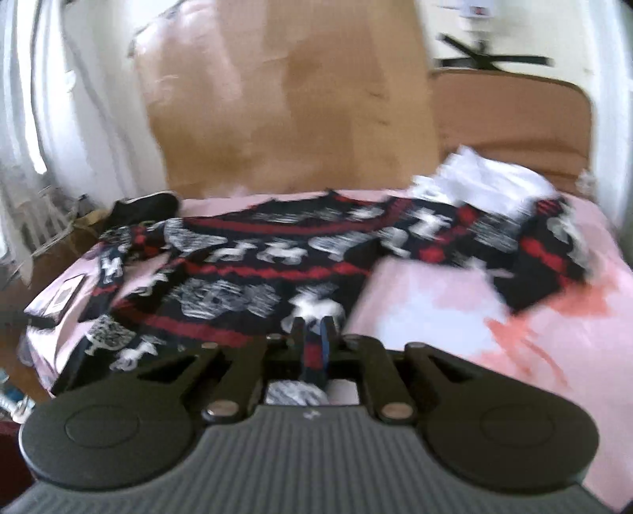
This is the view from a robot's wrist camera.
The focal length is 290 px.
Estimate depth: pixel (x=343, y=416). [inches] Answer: About 2.2in.
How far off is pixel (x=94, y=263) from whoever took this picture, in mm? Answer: About 511mm.
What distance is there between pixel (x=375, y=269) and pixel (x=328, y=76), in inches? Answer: About 14.0in.
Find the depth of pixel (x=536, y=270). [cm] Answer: About 21.8cm.
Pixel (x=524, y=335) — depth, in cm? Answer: About 16.9cm.
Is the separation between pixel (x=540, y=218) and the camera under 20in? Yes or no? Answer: Yes.
